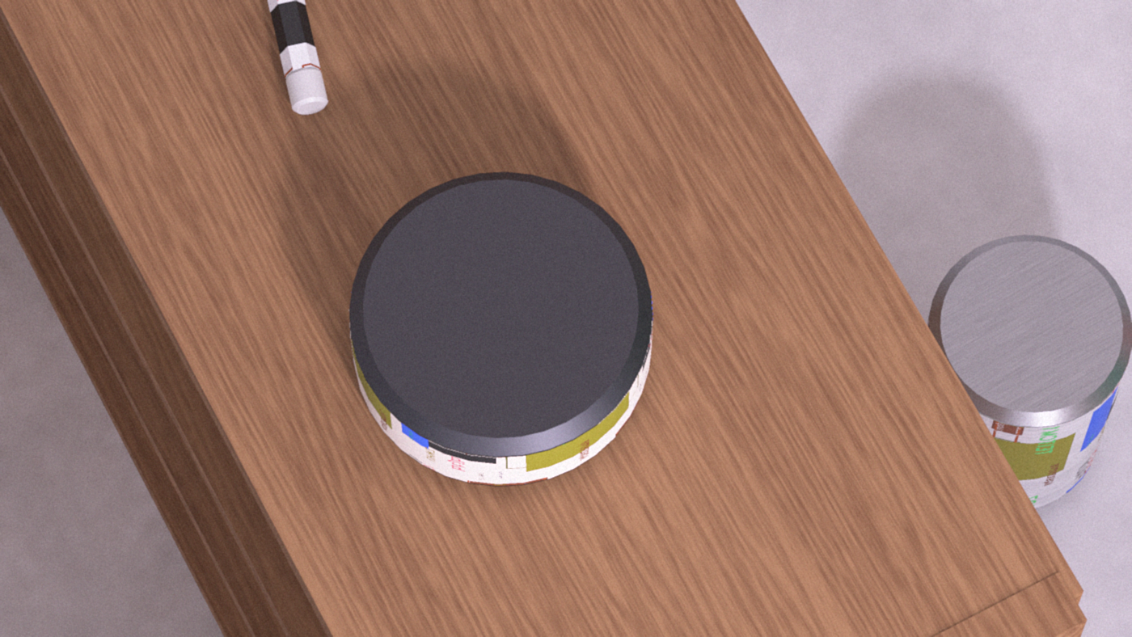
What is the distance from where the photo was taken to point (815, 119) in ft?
5.82

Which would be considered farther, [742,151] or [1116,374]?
[1116,374]

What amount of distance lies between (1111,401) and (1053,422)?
0.110ft

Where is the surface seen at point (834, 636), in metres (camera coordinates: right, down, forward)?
(0.075, 0.089, 1.260)

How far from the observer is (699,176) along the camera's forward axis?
1.31m

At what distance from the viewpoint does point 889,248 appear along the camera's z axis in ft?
5.75

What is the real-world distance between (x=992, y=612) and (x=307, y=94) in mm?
248

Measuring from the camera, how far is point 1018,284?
163.1 centimetres

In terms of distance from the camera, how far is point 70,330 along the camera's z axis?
1.73 metres

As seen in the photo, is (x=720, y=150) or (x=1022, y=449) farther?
(x=1022, y=449)

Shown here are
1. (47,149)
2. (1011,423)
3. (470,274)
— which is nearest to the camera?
(470,274)

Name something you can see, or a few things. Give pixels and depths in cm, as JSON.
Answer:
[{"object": "can", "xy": [1036, 352], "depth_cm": 162.2}]

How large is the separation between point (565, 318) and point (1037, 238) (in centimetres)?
42.3

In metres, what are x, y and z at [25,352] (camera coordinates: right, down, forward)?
(-0.209, 0.013, 1.739)

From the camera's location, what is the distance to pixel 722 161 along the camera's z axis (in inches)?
51.53

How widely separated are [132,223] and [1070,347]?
446 mm

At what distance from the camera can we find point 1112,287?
64.22 inches

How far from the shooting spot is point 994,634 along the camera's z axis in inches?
49.58
